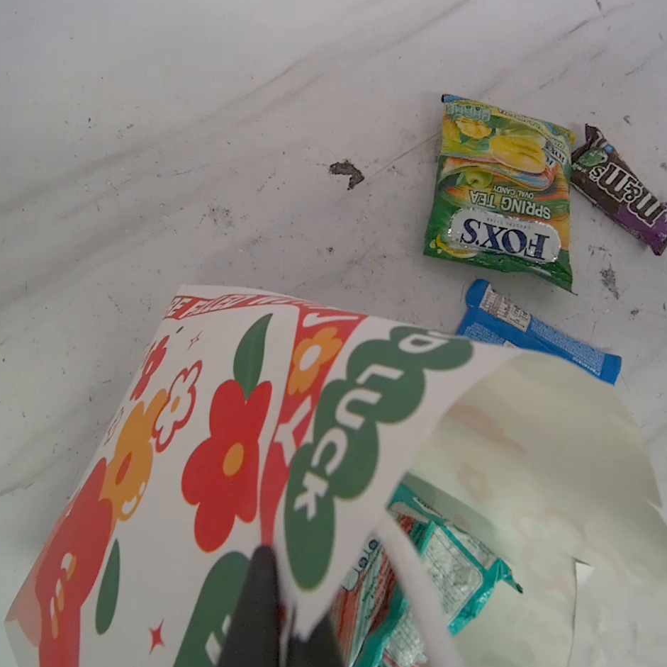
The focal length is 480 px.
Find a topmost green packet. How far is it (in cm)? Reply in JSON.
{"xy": [501, 200], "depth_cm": 41.1}
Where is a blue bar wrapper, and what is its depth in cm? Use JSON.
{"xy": [496, 322], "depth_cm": 39.7}
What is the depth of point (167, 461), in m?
0.14
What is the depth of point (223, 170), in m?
0.42
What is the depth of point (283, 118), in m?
0.44
